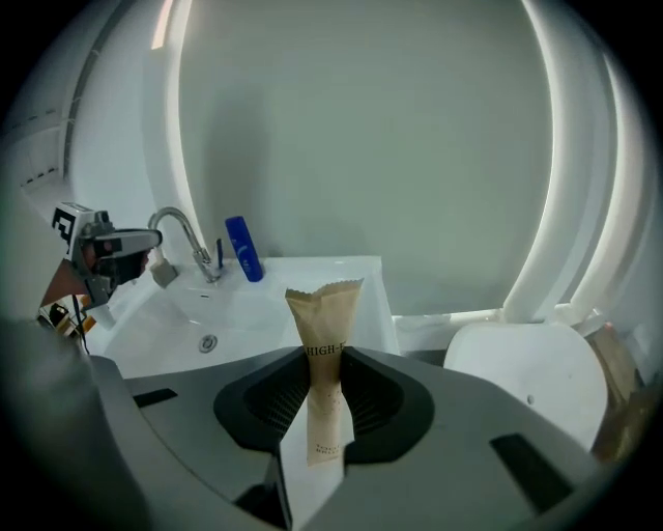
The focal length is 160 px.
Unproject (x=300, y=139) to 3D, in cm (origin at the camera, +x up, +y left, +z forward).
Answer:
(35.6, 8.0, 36.1)

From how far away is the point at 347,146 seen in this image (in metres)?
0.360

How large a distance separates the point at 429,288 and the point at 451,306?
177 mm

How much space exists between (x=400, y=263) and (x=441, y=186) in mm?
284

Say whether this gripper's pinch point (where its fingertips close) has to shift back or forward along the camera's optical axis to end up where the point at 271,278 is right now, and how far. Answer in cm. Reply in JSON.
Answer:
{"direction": "forward", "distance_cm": 32.0}

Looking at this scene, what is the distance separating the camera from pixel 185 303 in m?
0.442

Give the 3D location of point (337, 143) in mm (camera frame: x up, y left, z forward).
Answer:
(334, -20, 358)

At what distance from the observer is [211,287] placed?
0.413m

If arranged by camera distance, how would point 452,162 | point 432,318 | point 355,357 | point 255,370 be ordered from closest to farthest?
point 255,370 → point 355,357 → point 452,162 → point 432,318

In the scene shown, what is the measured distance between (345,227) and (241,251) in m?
0.312

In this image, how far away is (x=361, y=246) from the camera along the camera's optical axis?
1.689ft

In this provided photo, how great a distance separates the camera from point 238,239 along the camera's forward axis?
350mm

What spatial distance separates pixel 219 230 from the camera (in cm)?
55.9

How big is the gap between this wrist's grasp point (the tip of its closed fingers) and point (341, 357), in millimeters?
21

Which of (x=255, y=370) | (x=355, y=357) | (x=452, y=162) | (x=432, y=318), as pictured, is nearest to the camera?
(x=255, y=370)

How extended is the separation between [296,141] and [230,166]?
9.63 inches

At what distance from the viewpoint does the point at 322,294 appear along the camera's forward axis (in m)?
0.089

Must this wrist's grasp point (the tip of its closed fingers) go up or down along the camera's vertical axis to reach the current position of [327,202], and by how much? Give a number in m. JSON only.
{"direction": "up", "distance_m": 0.249}

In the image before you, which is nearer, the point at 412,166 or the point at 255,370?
the point at 255,370

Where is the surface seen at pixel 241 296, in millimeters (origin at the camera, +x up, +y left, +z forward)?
(-80, 244, 400)

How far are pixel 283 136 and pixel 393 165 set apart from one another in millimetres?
320

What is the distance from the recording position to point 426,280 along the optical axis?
1.776 feet

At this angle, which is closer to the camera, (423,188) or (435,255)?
(423,188)

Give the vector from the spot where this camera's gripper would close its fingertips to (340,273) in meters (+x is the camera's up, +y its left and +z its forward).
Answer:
(0.037, -0.036, 0.318)

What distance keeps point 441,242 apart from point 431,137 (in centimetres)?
32.5

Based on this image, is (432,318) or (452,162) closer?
(452,162)

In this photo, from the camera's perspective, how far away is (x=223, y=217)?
1.715ft
